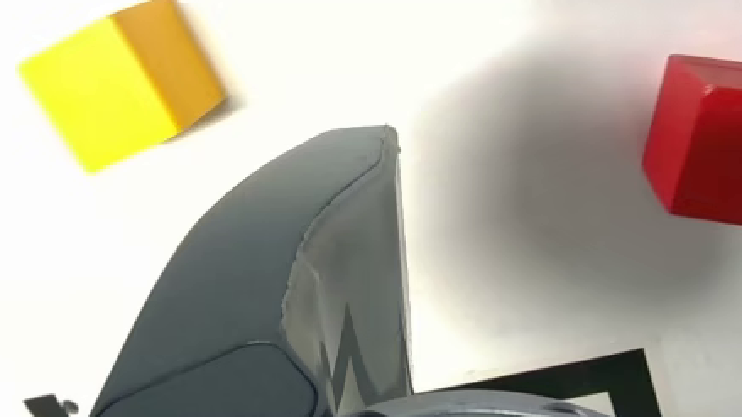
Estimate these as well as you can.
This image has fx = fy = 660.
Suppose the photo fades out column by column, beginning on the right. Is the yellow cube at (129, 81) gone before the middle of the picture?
no
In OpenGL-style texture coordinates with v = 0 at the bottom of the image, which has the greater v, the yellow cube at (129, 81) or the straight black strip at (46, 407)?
the yellow cube
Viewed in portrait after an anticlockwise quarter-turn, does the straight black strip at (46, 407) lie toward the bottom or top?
bottom
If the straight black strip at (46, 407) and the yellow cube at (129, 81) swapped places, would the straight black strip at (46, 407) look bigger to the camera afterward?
yes
